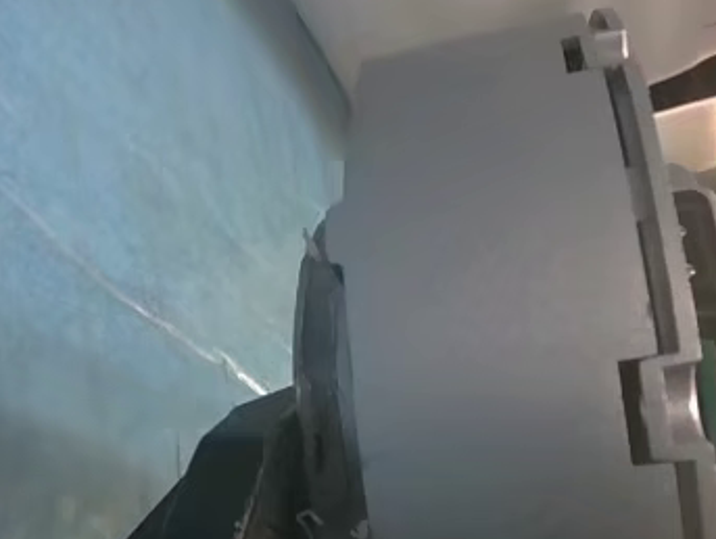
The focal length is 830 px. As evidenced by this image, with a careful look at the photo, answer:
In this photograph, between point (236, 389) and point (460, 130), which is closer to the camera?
point (460, 130)

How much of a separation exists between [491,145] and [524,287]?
0.019 metres

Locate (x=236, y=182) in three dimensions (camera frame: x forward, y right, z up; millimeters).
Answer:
(397, -56, 40)

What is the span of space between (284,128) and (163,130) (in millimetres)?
210

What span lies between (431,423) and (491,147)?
0.031 metres

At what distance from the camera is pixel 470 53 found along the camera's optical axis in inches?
3.95

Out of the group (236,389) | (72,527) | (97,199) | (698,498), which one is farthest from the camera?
(236,389)

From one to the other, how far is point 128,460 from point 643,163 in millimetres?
169

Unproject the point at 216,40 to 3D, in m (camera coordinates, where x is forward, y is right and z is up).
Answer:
(0.449, -0.073, 0.119)

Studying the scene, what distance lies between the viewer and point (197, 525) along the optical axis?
0.245ft

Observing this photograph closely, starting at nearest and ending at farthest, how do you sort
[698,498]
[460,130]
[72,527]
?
[698,498] → [460,130] → [72,527]

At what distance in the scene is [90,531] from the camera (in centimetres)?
18.8

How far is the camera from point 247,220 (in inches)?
15.43

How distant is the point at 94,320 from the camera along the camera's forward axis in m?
0.227

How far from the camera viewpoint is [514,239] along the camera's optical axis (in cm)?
8.2

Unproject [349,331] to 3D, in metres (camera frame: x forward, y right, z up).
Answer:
(0.082, -0.001, -0.006)

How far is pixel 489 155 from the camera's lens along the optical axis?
0.290 feet

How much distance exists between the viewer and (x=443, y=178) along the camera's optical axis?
0.088 meters

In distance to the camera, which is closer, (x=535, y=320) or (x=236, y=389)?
(x=535, y=320)

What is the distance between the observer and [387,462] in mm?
77

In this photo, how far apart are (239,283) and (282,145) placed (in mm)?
180

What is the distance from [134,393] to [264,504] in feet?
0.527
